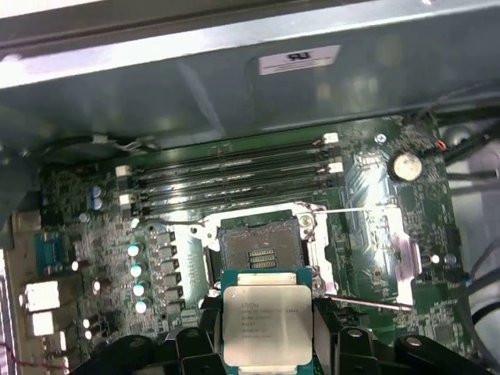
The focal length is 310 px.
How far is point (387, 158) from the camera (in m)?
0.23
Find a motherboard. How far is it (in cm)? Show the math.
Position in the image: (344, 201)
Edge pixels: (41, 279), (457, 232)
Size in pixels = sqrt((457 - 41)^2 + (279 - 232)^2) = 419 px
Real size ≈ 29.8 cm
Distance = focal length * real size / size in pixels = 310 * 29.8 / 419 = 22.0 cm
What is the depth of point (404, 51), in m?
0.12
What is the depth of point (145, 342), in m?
0.10
